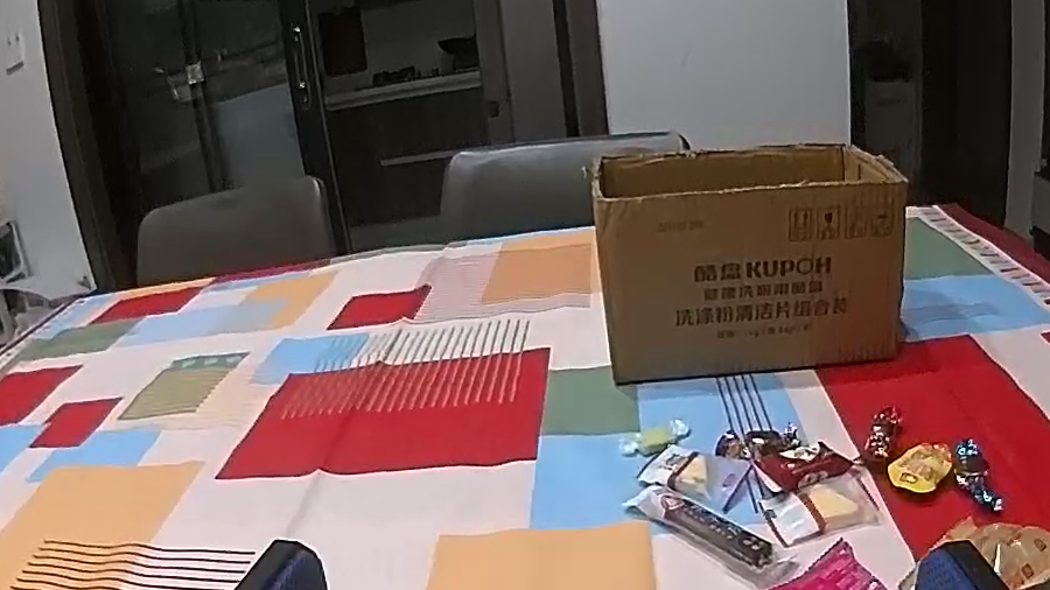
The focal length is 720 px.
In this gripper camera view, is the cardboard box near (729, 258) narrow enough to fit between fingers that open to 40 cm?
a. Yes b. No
a
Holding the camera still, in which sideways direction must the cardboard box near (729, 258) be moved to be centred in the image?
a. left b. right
a
